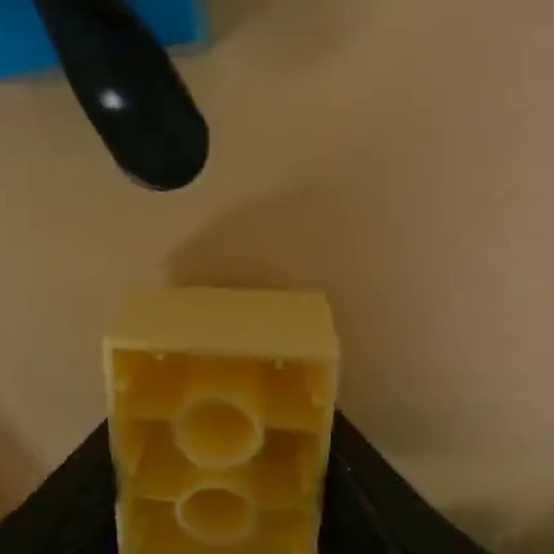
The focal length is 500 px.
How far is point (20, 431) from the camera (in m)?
0.108
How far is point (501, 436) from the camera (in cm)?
9.6
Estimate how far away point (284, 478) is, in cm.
7.6
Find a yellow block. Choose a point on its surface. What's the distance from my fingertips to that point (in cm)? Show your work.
Where the fingertips would meet: at (222, 434), depth ≈ 9.5 cm
Yellow block: at (222, 323), depth ≈ 7.6 cm
Ahead = object depth - fingertip depth = 7.6 - 9.5 = -1.9 cm
Right of the fingertips ≈ 0.0 cm
Down from the fingertips ≈ -2.4 cm
Straight-line distance = √(ahead² + right² + down²) = √((-1.9)² + 0.0² + (-2.4)²) = 3.1 cm
